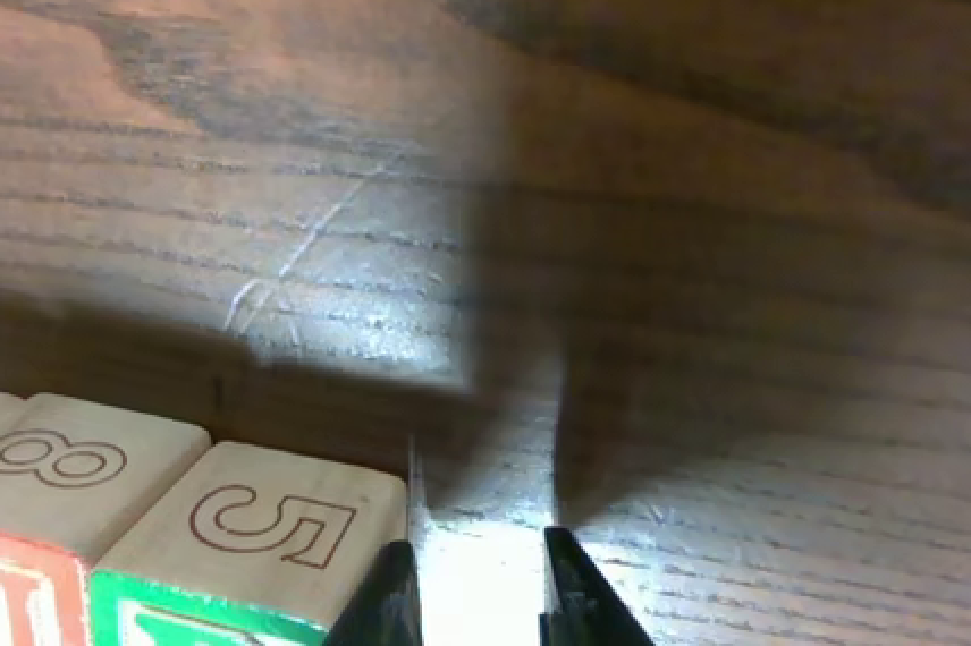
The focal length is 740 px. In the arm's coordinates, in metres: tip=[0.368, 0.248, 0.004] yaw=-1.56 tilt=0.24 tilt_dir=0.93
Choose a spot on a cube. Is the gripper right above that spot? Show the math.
Cube: pixel (223, 583)
Spot straight below the gripper: (471, 546)
Error right in the picture ≈ -0.024 m
Error up in the picture ≈ 0.010 m (measured in the arm's xy plane; from this camera angle, the point appears below the landing spot)
Picture right, in the arm's axes = (cos(yaw), sin(yaw)) = (cos(-1.56), sin(-1.56)) = (0.011, -1.000)
Picture up, in the arm's axes = (-sin(yaw), cos(yaw)) = (1.000, 0.011)
Move = error right × picture right + error up × picture up = -0.024 × (0.011, -1.000) + 0.010 × (1.000, 0.011) = (0.010, 0.024) m
New position = tip + move = (0.368, 0.248) + (0.010, 0.024) = (0.378, 0.272) m
Length of the move = √(0.010² + 0.024²) = 0.026 m
Lined up (within 0.02 m)? 0.026 ≥ 0.02, so no
